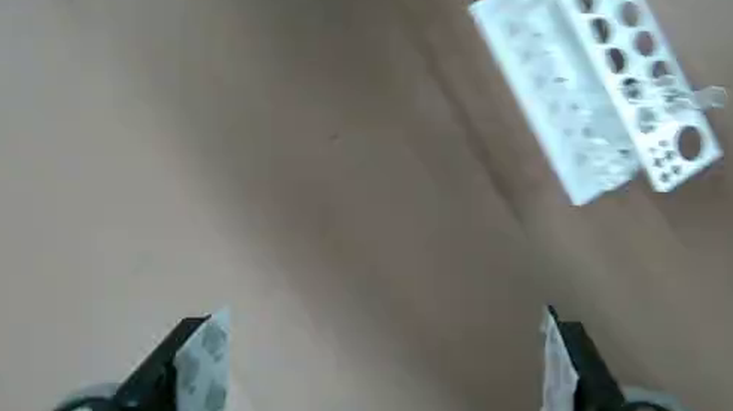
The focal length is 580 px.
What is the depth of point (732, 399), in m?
0.591
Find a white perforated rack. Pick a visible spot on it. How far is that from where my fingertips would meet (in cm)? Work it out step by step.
Where the fingertips would meet: pixel (386, 328), depth: about 15.6 cm
White perforated rack: pixel (598, 21), depth: about 53.3 cm
Forward = object depth - fingertip depth = 53.3 - 15.6 = 37.7 cm
Right of the fingertips: about 17.6 cm
Down from the fingertips: about -16.1 cm
Total distance = sqrt(forward^2 + right^2 + down^2) = sqrt(37.7^2 + 17.6^2 + (-16.1)^2) = 44.6 cm
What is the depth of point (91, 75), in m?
0.474
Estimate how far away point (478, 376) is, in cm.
53.1
